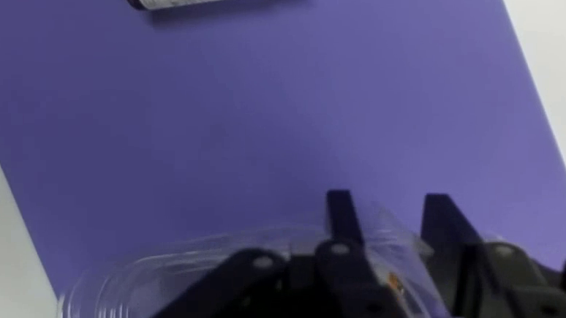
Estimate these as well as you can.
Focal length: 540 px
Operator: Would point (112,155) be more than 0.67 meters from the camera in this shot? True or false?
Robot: false
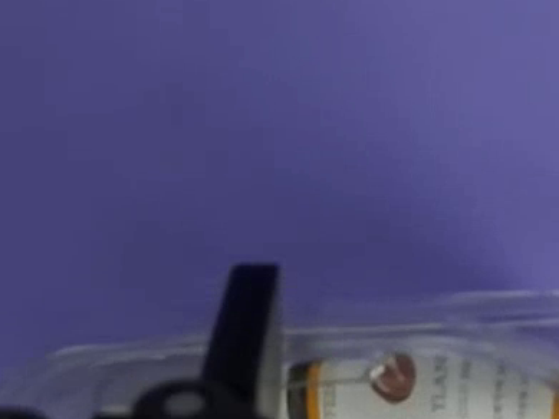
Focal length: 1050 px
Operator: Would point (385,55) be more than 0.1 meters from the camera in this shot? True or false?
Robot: true
